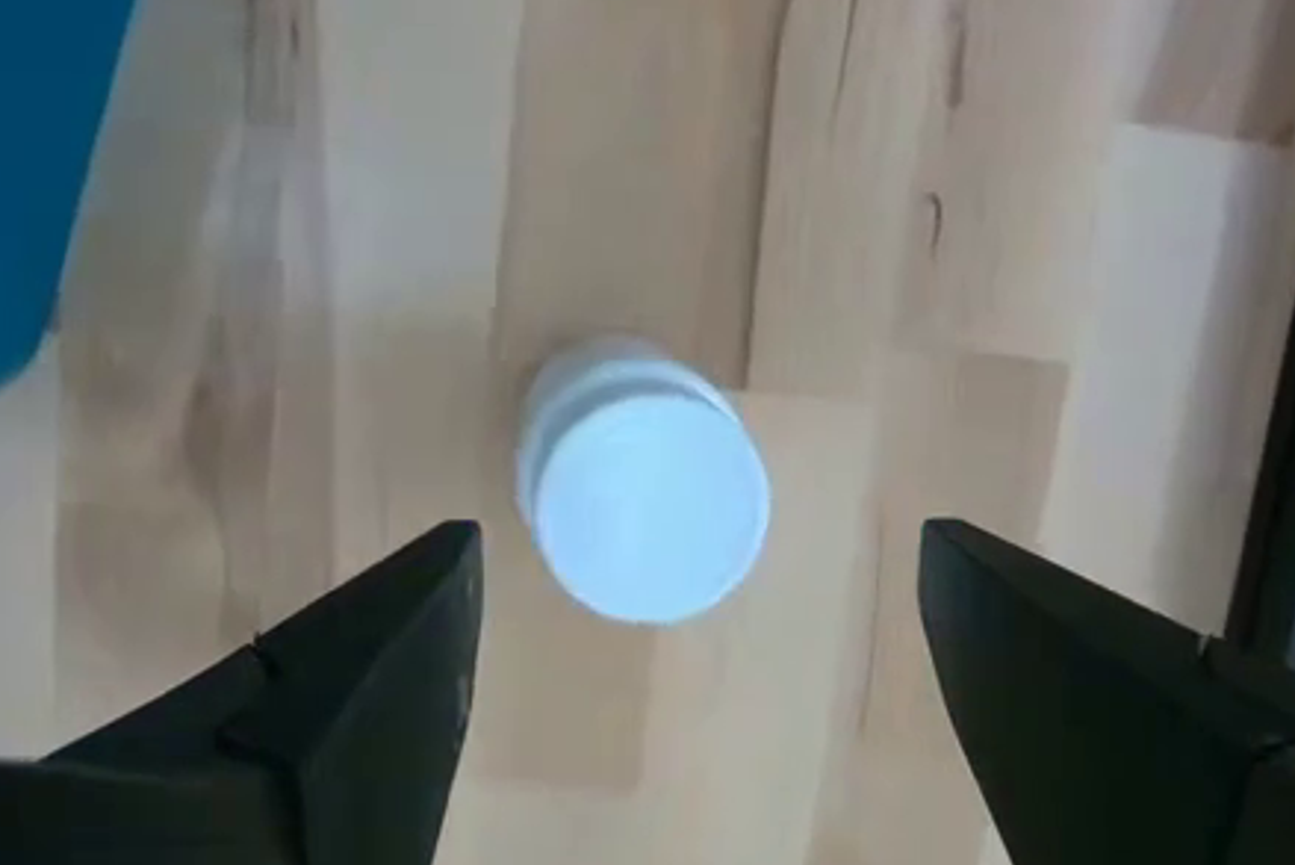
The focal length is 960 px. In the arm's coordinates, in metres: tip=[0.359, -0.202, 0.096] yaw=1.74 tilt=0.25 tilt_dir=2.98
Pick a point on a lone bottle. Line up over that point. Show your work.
Lone bottle: at (638, 482)
Spot straight below the gripper: (680, 508)
Gap right in the image ~ -0.007 m
Gap up in the image ~ 0.003 m
Image right, in the arm's axes = (cos(yaw), sin(yaw)) = (cos(1.74), sin(1.74)) = (-0.168, 0.986)
Image up, in the arm's axes = (-sin(yaw), cos(yaw)) = (-0.986, -0.168)
Move = gap right * image right + gap up * image up = -0.007 * (-0.168, 0.986) + 0.003 * (-0.986, -0.168) = (-0.002, -0.007) m
Target = tip + move = (0.359, -0.202) + (-0.002, -0.007) = (0.357, -0.209) m
Distance to move = sqrt((-0.002)**2 + (-0.007)**2) = 0.007 m
Already lined up (within 0.02 m)? 0.007 < 0.02, so yes
